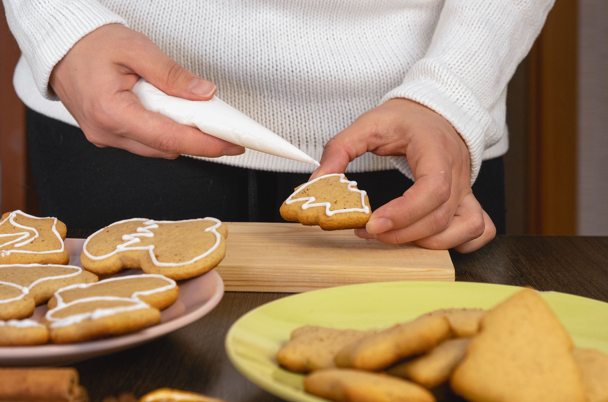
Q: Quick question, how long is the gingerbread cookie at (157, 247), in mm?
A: about 90 millimetres
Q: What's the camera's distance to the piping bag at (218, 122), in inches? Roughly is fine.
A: about 22 inches
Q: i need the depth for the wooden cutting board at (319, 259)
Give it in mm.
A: about 572 millimetres
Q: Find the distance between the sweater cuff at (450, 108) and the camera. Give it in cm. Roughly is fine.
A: about 63 centimetres
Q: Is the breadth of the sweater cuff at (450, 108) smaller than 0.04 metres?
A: no
